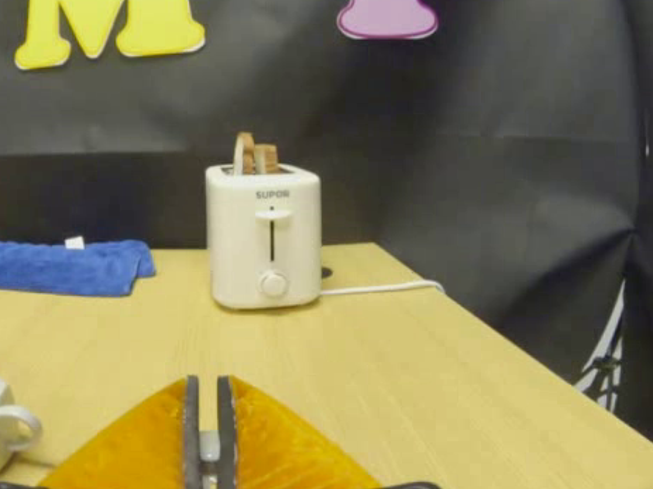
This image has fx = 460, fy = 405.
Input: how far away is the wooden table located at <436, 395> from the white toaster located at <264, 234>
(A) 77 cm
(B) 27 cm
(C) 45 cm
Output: (B) 27 cm
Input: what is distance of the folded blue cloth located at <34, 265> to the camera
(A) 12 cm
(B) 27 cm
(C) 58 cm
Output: (C) 58 cm
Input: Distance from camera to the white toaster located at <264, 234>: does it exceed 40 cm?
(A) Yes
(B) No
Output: (A) Yes
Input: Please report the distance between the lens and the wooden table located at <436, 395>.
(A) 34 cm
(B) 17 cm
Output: (A) 34 cm
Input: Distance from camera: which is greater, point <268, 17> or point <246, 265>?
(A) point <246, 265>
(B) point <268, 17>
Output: (B) point <268, 17>
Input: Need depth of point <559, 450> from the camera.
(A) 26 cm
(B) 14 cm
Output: (A) 26 cm
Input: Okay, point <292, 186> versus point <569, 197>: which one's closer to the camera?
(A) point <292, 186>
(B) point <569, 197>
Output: (A) point <292, 186>
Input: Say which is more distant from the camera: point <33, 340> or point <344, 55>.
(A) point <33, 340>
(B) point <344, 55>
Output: (B) point <344, 55>
